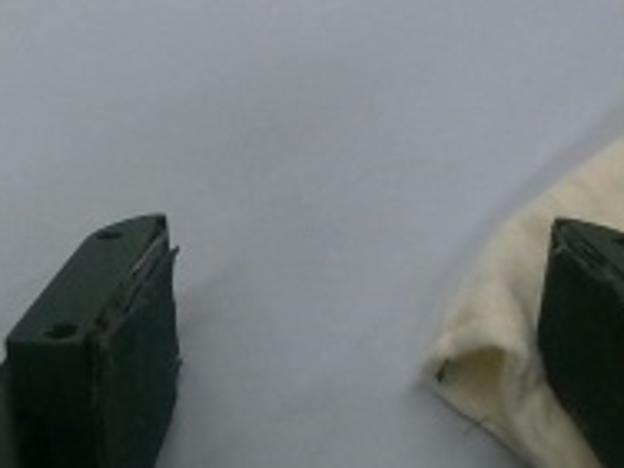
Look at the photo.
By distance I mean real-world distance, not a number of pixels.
The estimated distance from the spot at pixel (58,333) to the spot at pixel (141,157) is 6 centimeters.
The vector from the spot at pixel (423,104) to the spot at pixel (393,263) has a length of 4 centimeters.
The camera depth at the spot at pixel (343,184) is 13 centimeters.
